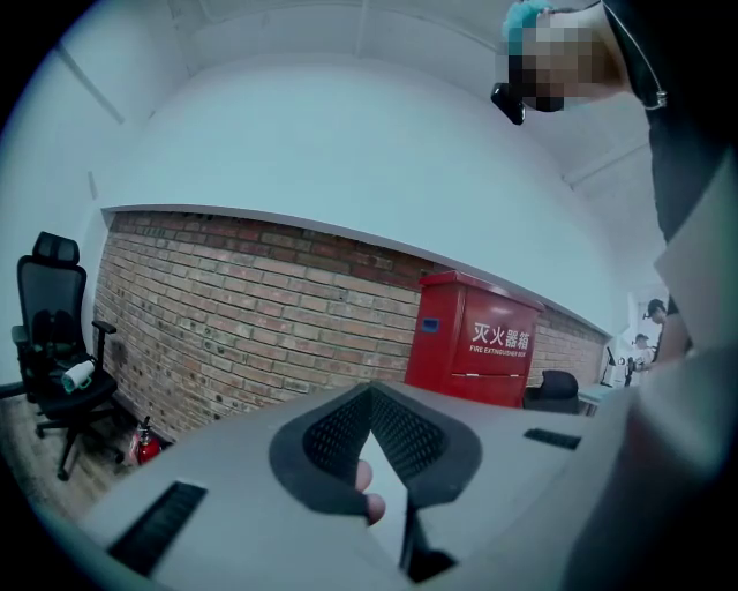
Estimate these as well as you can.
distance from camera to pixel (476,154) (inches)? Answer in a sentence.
Pixel (476,154) sits 28.4 inches from the camera.
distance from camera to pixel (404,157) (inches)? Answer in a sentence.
Pixel (404,157) sits 25.4 inches from the camera.
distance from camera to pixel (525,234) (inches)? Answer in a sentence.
Pixel (525,234) sits 29.1 inches from the camera.
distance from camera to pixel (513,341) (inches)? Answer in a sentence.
Pixel (513,341) sits 14.9 inches from the camera.
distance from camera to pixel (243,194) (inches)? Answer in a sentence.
Pixel (243,194) sits 21.2 inches from the camera.
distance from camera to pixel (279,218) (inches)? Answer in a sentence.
Pixel (279,218) sits 23.6 inches from the camera.
